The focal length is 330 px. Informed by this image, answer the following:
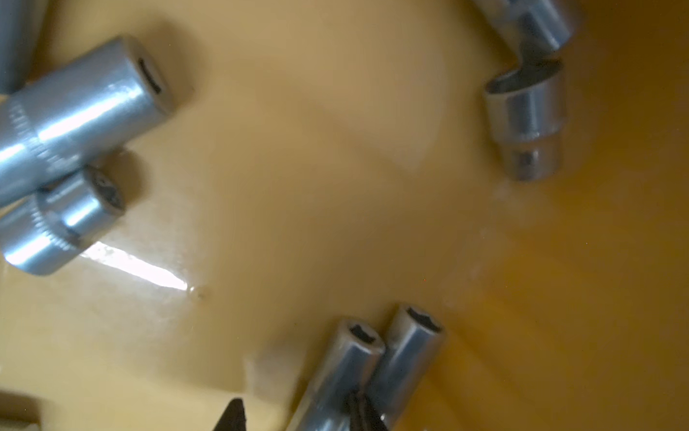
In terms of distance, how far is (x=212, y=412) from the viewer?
0.098m

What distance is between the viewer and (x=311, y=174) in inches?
3.40

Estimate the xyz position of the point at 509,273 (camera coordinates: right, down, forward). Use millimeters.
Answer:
(44, 15, 93)

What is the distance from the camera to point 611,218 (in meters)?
0.080

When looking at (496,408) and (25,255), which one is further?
(496,408)

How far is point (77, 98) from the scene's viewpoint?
59mm

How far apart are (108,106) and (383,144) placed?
6.3 centimetres

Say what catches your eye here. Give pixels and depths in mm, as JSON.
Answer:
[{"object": "slim socket", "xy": [335, 390], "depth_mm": 91}, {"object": "neighbour socket", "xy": [406, 349], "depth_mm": 93}, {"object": "storage box", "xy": [304, 147], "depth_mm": 84}]

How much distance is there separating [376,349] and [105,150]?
0.081m

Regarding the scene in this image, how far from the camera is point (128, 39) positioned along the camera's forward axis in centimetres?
6.3

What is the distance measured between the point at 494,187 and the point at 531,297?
0.029 m

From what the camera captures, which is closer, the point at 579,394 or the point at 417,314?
the point at 579,394

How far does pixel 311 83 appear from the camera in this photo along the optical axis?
8.1 cm

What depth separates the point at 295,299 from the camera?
0.309ft

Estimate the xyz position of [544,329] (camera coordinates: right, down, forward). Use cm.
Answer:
(4.7, 2.5, 8.3)

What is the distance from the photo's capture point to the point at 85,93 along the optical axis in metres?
0.059

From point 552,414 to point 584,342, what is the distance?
0.053 ft
